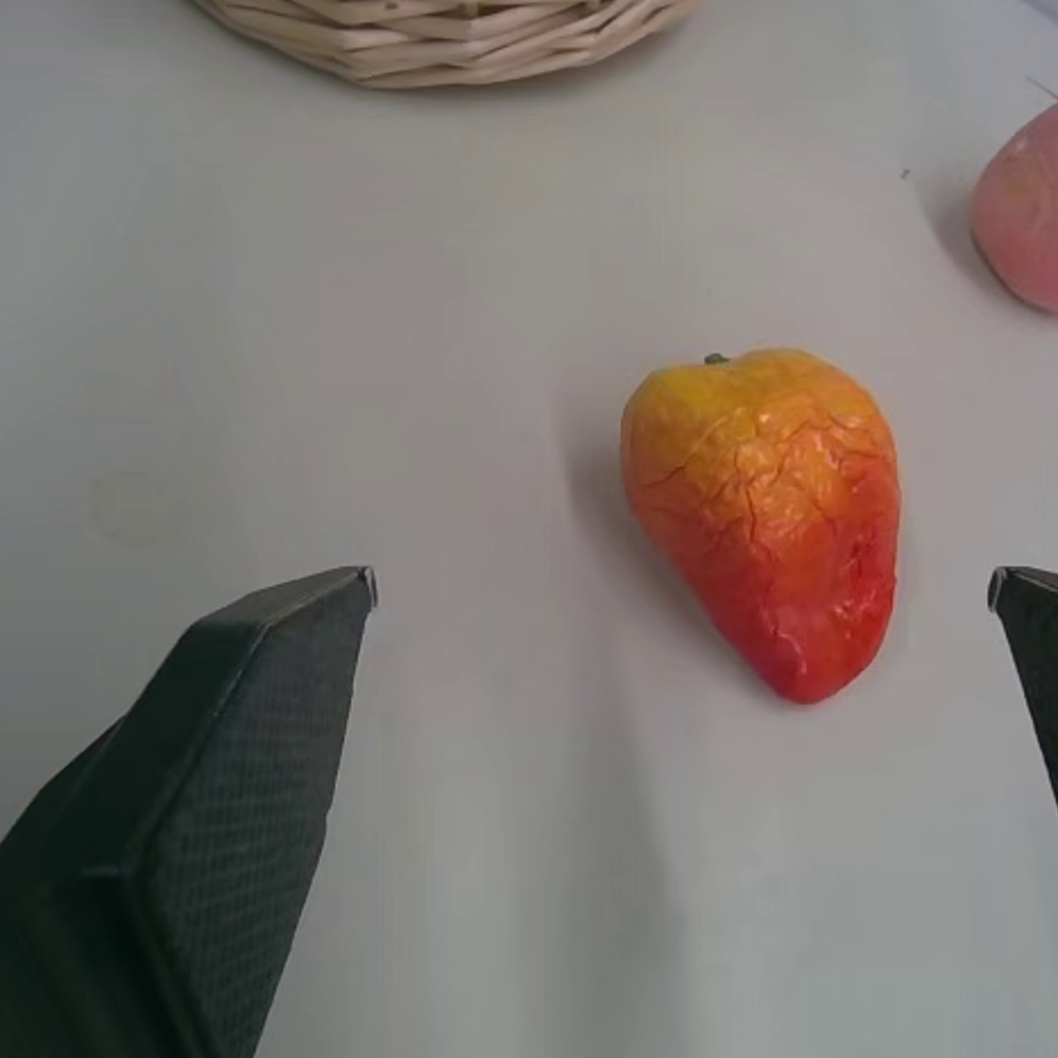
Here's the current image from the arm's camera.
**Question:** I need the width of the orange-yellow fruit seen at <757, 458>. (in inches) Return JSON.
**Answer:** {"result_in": 2}

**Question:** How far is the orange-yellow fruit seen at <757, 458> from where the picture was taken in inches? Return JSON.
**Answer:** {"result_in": 7}

